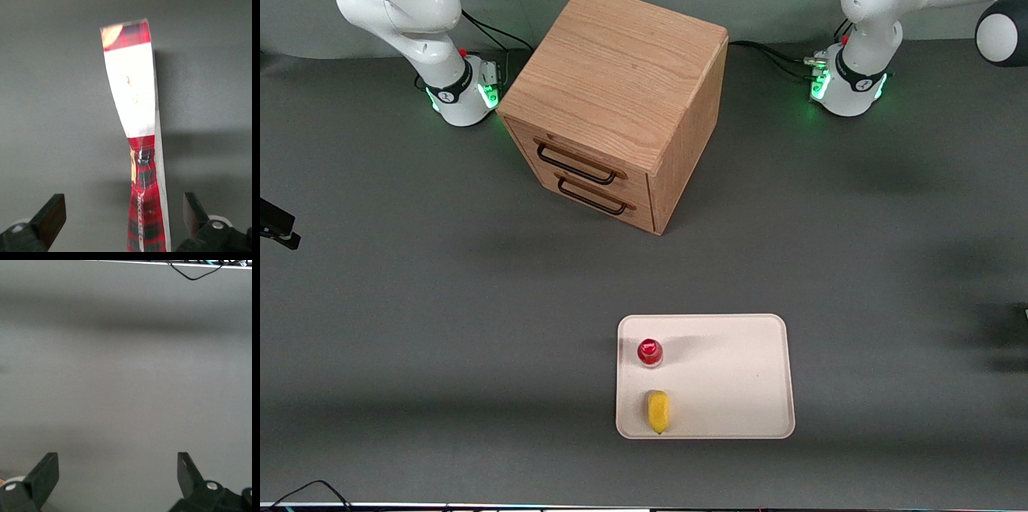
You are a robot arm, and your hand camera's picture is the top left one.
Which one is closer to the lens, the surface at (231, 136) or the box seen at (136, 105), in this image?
the box seen at (136, 105)

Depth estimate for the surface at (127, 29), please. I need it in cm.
~16.6 cm

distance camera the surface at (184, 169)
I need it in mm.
~249 mm

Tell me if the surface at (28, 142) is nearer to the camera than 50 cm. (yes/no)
yes

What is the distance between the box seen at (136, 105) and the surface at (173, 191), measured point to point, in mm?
~142 mm

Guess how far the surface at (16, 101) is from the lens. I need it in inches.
~11.9 in

